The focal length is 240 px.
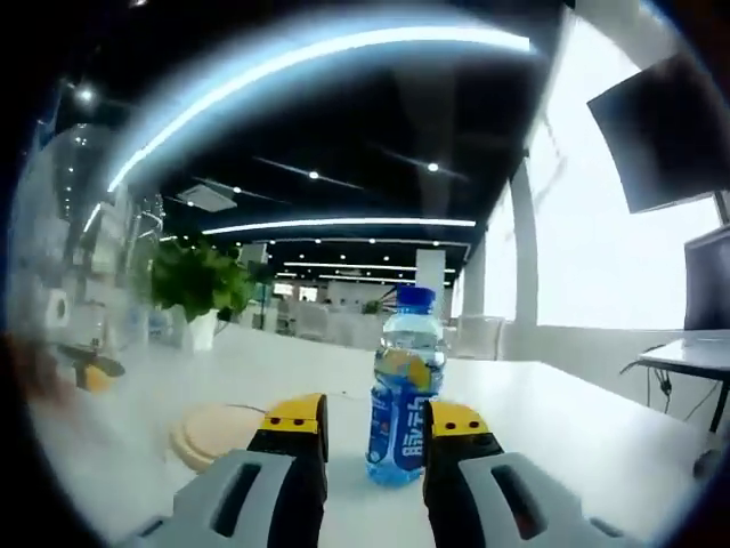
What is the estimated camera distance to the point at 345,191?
3.556m

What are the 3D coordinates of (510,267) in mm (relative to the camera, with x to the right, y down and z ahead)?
(1702, -169, 2693)

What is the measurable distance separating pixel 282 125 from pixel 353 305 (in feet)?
12.302

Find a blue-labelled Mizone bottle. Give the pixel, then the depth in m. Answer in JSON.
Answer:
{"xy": [402, 394], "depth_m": 0.198}

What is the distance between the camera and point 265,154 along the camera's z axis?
2.646m

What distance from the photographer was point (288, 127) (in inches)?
88.34

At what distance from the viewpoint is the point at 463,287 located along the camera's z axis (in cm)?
524.7

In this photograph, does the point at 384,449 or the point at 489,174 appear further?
the point at 489,174

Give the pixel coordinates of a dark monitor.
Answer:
(667, 131)

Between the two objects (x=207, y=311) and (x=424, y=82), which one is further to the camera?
(x=424, y=82)

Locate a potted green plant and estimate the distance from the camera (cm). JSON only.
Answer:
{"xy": [200, 285], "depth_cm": 50.7}

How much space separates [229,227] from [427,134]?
4.201 m

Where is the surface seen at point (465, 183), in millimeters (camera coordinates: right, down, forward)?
(1337, -1439, 3163)

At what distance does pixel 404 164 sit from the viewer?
9.620 ft

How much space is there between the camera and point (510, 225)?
2.792 m

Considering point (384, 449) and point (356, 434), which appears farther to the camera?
point (356, 434)

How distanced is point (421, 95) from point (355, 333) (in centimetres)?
227.3

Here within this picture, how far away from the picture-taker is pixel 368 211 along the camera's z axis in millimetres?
4113

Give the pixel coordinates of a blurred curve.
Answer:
(67,285)

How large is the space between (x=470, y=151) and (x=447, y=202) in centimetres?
118.1

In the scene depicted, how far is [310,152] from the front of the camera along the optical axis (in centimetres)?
271.1
